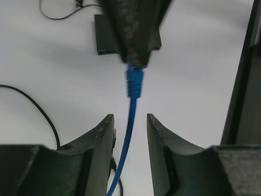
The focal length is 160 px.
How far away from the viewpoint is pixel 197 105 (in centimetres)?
38.9

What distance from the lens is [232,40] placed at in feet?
1.414

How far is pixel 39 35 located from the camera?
0.403 meters

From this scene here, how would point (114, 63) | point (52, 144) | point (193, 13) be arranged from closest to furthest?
point (52, 144)
point (114, 63)
point (193, 13)

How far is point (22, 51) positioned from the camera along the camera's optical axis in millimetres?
393

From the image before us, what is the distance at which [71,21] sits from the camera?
1.365 ft

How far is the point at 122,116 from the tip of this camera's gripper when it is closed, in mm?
225

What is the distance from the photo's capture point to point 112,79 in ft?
1.279

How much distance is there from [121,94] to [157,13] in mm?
274

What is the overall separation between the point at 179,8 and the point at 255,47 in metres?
0.232

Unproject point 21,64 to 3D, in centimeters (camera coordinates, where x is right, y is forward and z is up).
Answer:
(-26.9, 38.6, 8.4)

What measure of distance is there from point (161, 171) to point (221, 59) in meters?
0.431

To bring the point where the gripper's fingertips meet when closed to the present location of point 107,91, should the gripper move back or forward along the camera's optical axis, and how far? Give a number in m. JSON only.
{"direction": "forward", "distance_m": 0.234}

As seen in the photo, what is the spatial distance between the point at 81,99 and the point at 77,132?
0.078 metres

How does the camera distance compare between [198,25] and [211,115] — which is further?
[198,25]

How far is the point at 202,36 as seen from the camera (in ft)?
1.403

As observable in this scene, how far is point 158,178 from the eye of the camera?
0.290 ft

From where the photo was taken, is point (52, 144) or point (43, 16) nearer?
point (52, 144)

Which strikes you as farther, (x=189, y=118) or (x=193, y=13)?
(x=193, y=13)

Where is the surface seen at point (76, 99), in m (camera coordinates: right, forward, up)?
(-0.131, 0.376, 0.001)

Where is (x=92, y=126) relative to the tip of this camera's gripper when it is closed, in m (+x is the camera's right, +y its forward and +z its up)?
(-0.088, 0.216, -0.045)

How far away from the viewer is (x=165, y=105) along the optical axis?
0.384 metres

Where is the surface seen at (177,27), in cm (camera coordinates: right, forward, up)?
(12.3, 42.9, 19.5)

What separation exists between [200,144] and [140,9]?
1.126ft

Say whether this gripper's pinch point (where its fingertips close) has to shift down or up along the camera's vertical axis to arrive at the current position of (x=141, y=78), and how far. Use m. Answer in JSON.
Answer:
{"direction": "up", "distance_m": 0.033}

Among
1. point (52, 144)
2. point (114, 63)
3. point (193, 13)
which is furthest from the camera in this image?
point (193, 13)

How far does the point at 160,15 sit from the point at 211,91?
335 millimetres
